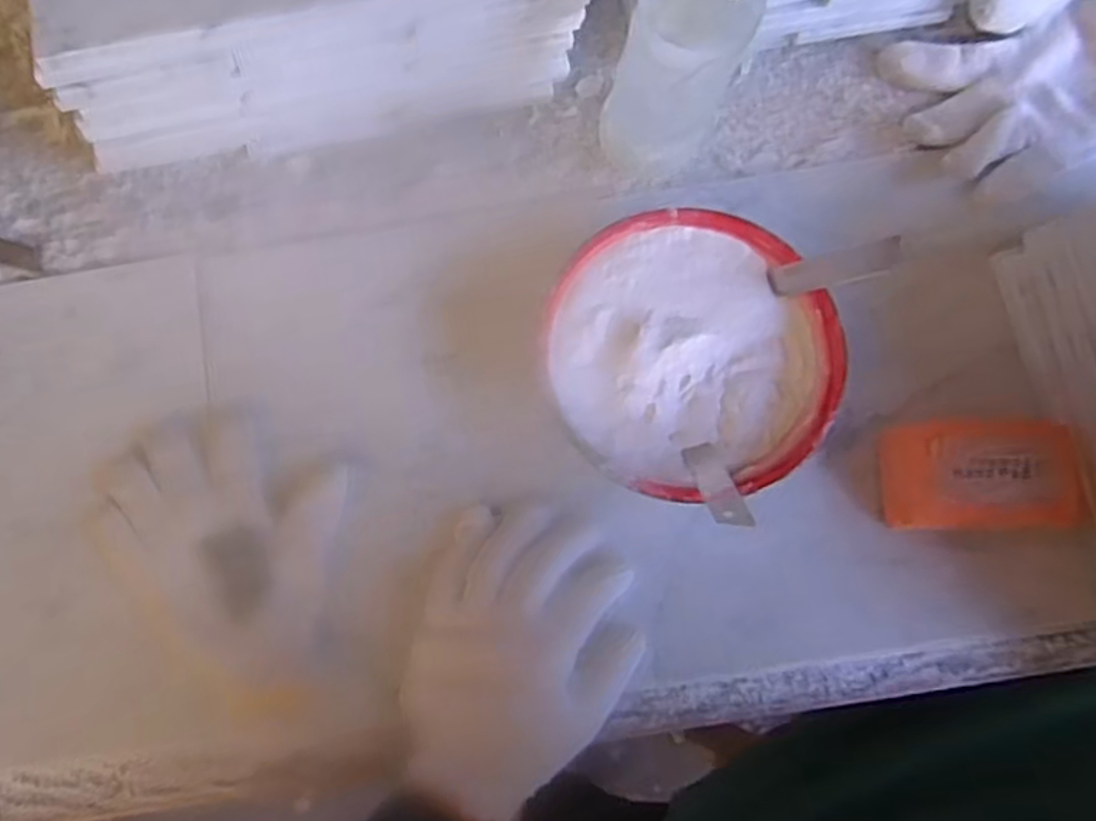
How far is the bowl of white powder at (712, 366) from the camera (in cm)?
48.2
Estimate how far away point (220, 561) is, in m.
0.49
